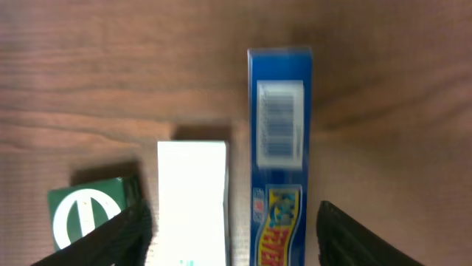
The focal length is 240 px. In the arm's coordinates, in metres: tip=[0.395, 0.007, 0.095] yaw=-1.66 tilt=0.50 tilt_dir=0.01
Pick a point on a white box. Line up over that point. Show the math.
White box: at (193, 199)
Where the gripper would land: (241, 182)
Error right in the picture ≈ -0.034 m
Error up in the picture ≈ -0.009 m
Picture right, in the arm's axes = (cos(yaw), sin(yaw)) = (cos(-1.66), sin(-1.66)) = (-0.089, -0.996)
Picture up, in the arm's axes = (-sin(yaw), cos(yaw)) = (0.996, -0.089)
Move = error right × picture right + error up × picture up = -0.034 × (-0.089, -0.996) + (-0.009) × (0.996, -0.089) = (-0.006, 0.035) m
New position = tip + move = (0.395, 0.007) + (-0.006, 0.035) = (0.389, 0.042) m
Distance to move = √((-0.006)² + 0.035²) = 0.036 m
Lined up before moving (within 0.02 m)? 0.036 ≥ 0.02, so no
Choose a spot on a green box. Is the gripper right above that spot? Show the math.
Green box: at (93, 214)
Where the gripper would land: (241, 182)
Error right in the picture ≈ -0.111 m
Error up in the picture ≈ -0.022 m
Picture right, in the arm's axes = (cos(yaw), sin(yaw)) = (cos(-1.66), sin(-1.66)) = (-0.089, -0.996)
Picture up, in the arm's axes = (-sin(yaw), cos(yaw)) = (0.996, -0.089)
Move = error right × picture right + error up × picture up = -0.111 × (-0.089, -0.996) + (-0.022) × (0.996, -0.089) = (-0.012, 0.113) m
New position = tip + move = (0.395, 0.007) + (-0.012, 0.113) = (0.383, 0.120) m
Distance to move = √((-0.012)² + 0.113²) = 0.114 m
Lined up (within 0.02 m)? 0.114 ≥ 0.02, so no
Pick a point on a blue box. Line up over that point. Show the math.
Blue box: at (280, 148)
Where the gripper would land: (241, 182)
Error right in the picture ≈ 0.019 m
Error up in the picture ≈ 0.029 m
Picture right, in the arm's axes = (cos(yaw), sin(yaw)) = (cos(-1.66), sin(-1.66)) = (-0.089, -0.996)
Picture up, in the arm's axes = (-sin(yaw), cos(yaw)) = (0.996, -0.089)
Move = error right × picture right + error up × picture up = 0.019 × (-0.089, -0.996) + 0.029 × (0.996, -0.089) = (0.027, -0.022) m
New position = tip + move = (0.395, 0.007) + (0.027, -0.022) = (0.422, -0.015) m
Distance to move = √(0.027² + (-0.022)²) = 0.035 m
Lined up before moving (within 0.02 m)? 0.035 ≥ 0.02, so no
